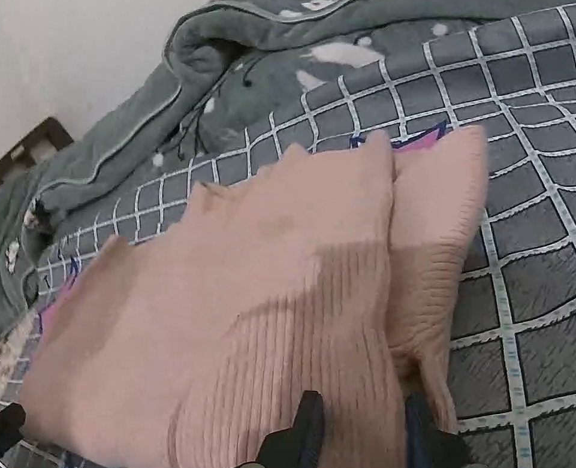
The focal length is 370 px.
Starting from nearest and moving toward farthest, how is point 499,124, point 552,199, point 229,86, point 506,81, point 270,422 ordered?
point 270,422 → point 552,199 → point 499,124 → point 506,81 → point 229,86

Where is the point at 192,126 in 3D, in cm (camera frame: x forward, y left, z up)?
(44.6, 12.3, 13.9)

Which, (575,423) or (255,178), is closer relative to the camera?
(575,423)

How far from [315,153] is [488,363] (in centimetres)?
23.5

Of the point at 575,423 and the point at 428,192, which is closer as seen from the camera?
the point at 575,423

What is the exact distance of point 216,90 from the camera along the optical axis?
0.426 meters

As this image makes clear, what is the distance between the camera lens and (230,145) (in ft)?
1.401

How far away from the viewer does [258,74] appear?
1.281 ft

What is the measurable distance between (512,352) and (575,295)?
36mm

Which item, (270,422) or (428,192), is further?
(428,192)

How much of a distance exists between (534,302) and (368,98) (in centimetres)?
25.9

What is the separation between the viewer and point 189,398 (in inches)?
5.45

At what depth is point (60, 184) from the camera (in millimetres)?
545

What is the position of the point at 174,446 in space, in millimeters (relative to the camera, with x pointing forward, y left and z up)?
(126, 50, -81)

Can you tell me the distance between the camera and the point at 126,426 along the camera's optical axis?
0.153 meters

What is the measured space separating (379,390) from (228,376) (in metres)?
0.060

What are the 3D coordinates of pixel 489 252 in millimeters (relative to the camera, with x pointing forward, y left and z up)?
(158, -95, -6)

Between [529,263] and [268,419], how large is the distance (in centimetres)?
12.7

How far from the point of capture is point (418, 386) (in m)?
0.115

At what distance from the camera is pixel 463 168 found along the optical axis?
0.527ft

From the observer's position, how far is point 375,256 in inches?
5.79

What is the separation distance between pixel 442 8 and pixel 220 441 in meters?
0.382

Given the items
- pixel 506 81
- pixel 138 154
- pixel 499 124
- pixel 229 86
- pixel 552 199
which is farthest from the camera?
pixel 138 154
